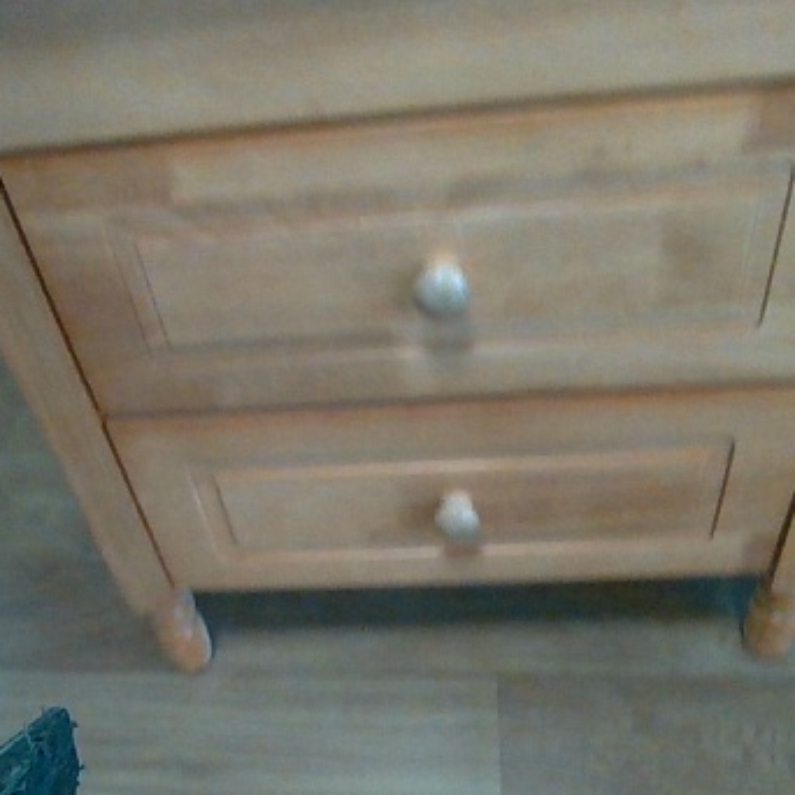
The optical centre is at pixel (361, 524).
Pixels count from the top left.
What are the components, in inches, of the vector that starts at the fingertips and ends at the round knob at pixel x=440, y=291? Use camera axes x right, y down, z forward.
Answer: (1.1, -5.0, 12.3)
